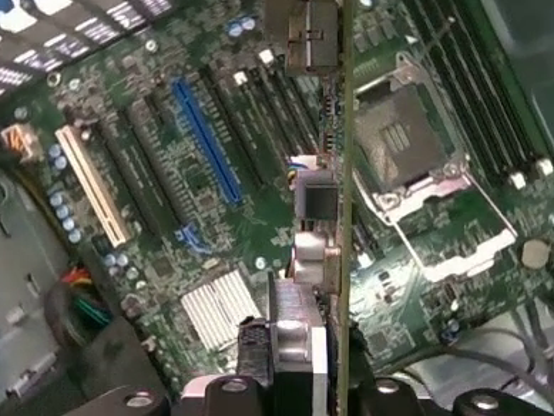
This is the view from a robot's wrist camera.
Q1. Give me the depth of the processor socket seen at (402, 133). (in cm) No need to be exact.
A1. Approximately 38 cm

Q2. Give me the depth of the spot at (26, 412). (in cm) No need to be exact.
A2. Approximately 26 cm

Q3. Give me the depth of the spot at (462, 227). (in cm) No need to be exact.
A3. Approximately 39 cm

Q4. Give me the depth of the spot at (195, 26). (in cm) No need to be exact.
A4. Approximately 37 cm

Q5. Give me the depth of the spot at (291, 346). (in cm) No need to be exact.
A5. Approximately 13 cm

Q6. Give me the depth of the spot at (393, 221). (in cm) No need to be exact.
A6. Approximately 37 cm

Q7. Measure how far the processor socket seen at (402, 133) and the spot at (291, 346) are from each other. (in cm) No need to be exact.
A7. Approximately 28 cm

